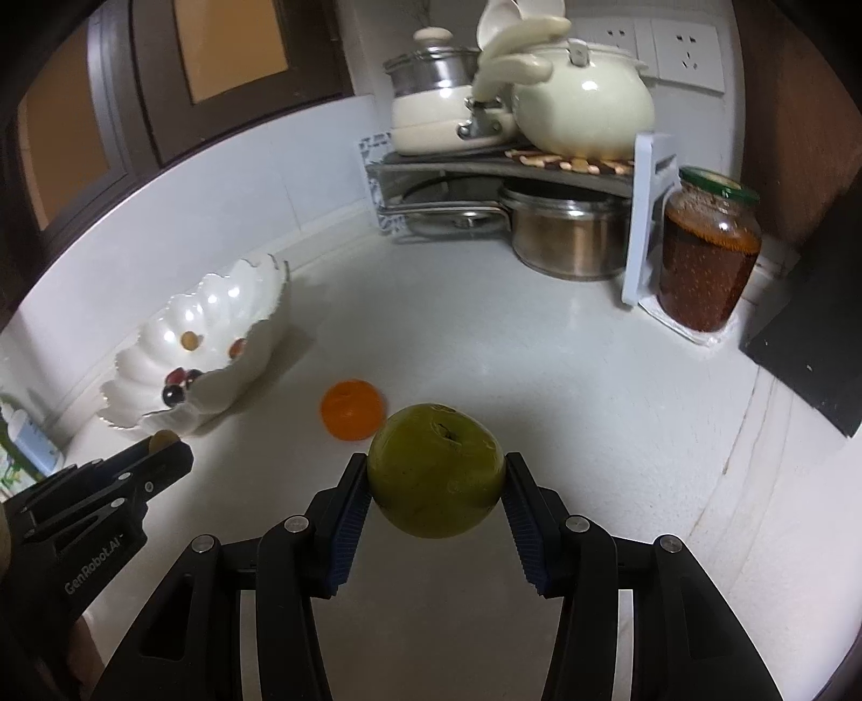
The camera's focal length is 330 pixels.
Input: Would a depth camera at this viewpoint give the apple a greater depth reading than the smooth round orange at (351,407)?
1: no
2: yes
Output: 1
Input: After exchanging the positions of the apple and the smooth round orange at (351,407), would the camera see the smooth round orange at (351,407) as the nearer of the two?
1: yes
2: no
Output: 1
Input: Which side of the image, left or right, is nearer to the bowl at (243,302)?
1: left
2: right
Output: 1
